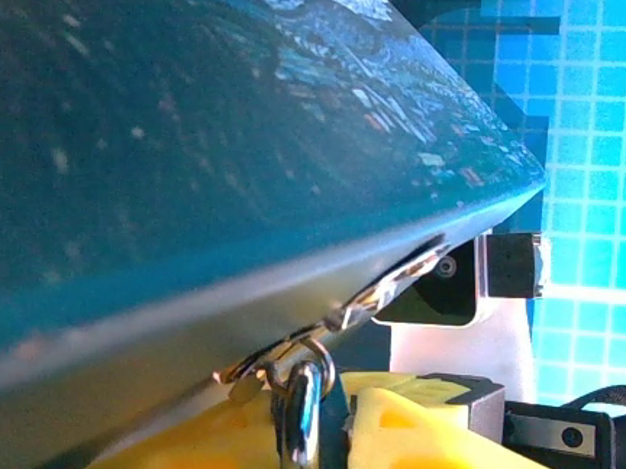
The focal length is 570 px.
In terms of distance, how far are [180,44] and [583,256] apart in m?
0.641

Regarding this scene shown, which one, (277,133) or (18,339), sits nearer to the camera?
(18,339)

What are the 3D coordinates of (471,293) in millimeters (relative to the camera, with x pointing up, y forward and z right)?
(-20, 197, 55)

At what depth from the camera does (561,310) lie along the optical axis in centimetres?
63.3

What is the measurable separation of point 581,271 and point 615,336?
0.080 metres

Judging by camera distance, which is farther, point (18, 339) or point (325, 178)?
point (325, 178)

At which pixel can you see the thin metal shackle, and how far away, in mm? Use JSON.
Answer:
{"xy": [300, 434], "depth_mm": 72}

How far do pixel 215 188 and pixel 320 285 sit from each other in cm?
2.0

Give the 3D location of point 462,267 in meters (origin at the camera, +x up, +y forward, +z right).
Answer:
(-0.011, 0.198, 0.052)

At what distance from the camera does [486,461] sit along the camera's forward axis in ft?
0.225

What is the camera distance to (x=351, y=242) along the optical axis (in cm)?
7.0

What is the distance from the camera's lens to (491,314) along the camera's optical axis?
20.2 cm

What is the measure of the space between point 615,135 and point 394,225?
624 mm

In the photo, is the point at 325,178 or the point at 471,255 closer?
the point at 325,178

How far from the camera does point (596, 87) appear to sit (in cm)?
60.9

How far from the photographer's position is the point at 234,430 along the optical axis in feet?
0.250

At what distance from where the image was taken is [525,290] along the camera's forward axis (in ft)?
0.651

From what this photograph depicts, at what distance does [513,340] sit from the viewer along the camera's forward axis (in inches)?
7.94
